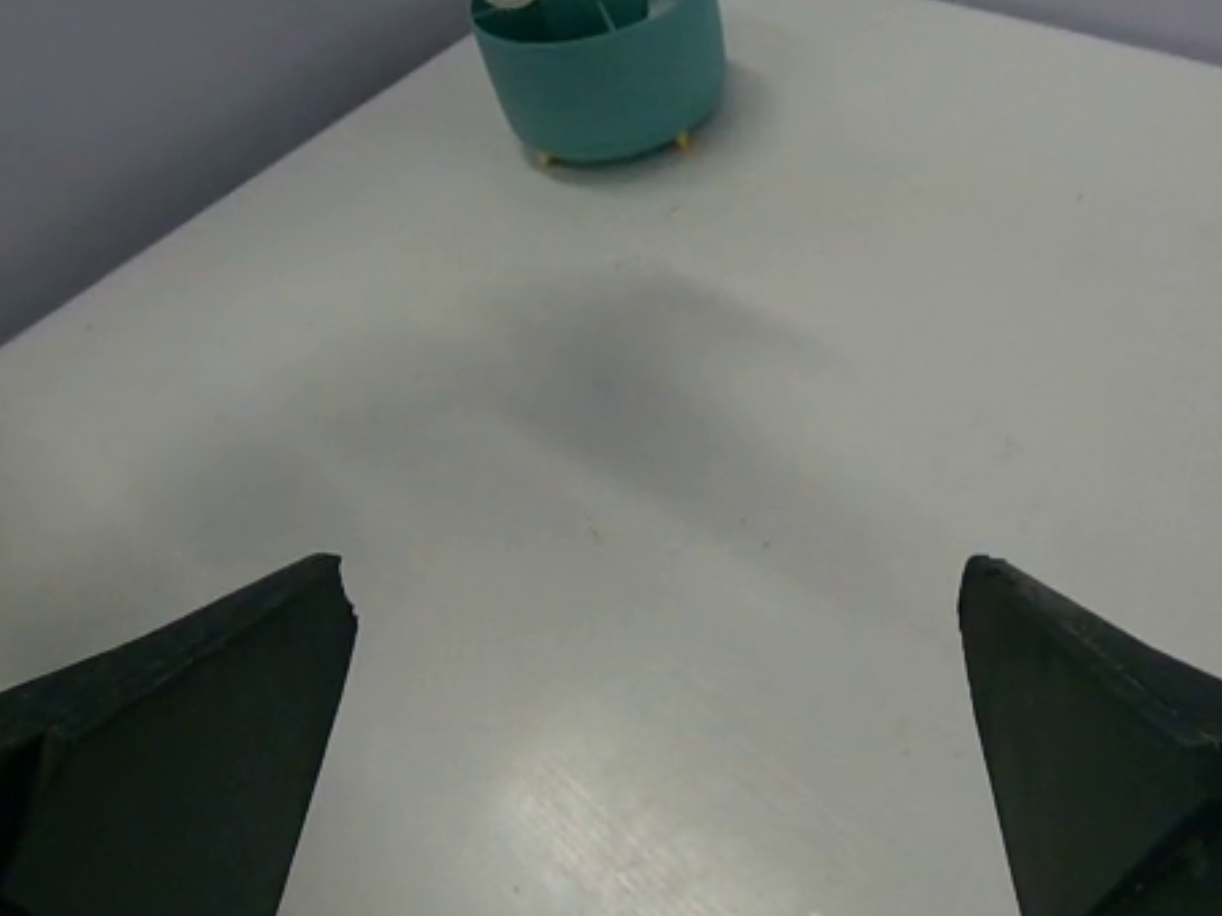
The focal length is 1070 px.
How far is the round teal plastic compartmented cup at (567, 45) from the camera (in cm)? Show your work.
True size ~ 13.9 cm
Opposite edges: (486, 62), (720, 15)
Size in pixels = sqrt((720 - 486)**2 + (62 - 15)**2) = 239 px
Depth = focal length * true size / size in pixels = 1070 * 13.9 / 239 = 62.2 cm
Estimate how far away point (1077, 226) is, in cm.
55.1
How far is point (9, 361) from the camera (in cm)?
65.5
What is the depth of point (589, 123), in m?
0.612
